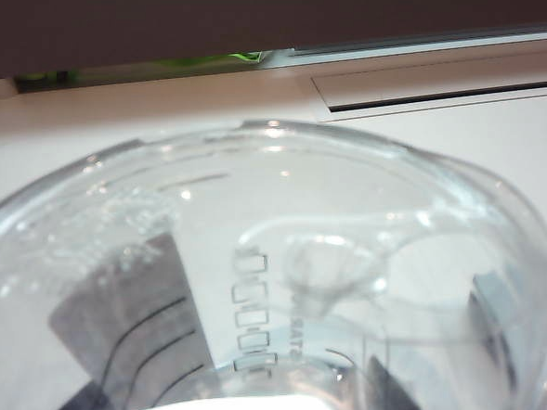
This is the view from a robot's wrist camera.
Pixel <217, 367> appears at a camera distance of 17 centimetres.
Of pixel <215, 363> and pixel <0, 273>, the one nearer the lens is pixel <215, 363>.
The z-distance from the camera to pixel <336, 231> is 23 centimetres.
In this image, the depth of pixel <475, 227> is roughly 22 centimetres.
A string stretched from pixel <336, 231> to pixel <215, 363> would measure 10 centimetres.
